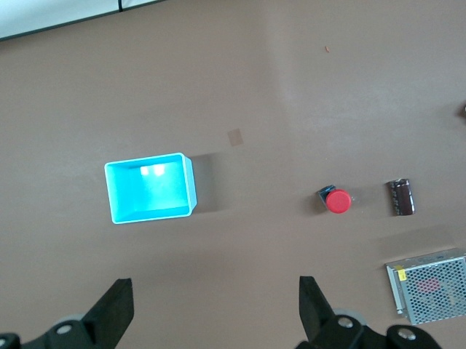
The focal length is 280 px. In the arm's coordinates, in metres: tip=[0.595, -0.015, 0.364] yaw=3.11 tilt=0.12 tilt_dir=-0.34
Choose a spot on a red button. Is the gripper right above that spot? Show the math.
Red button: pixel (338, 198)
Spot straight below the gripper: (253, 200)
Offset right in the image ~ 0.141 m
Offset up in the image ~ 0.011 m
Image right, in the arm's axes = (cos(yaw), sin(yaw)) = (cos(3.11), sin(3.11)) = (-1.000, 0.032)
Image up, in the arm's axes = (-sin(yaw), cos(yaw)) = (-0.032, -1.000)
Move = offset right * image right + offset up * image up = 0.141 * (-1.000, 0.032) + 0.011 * (-0.032, -1.000) = (-0.141, -0.006) m
New position = tip + move = (0.595, -0.015) + (-0.141, -0.006) = (0.454, -0.021) m
Length of the move = sqrt((-0.141)**2 + (-0.006)**2) = 0.141 m
Lined up (within 0.02 m)? 0.141 >= 0.02, so no
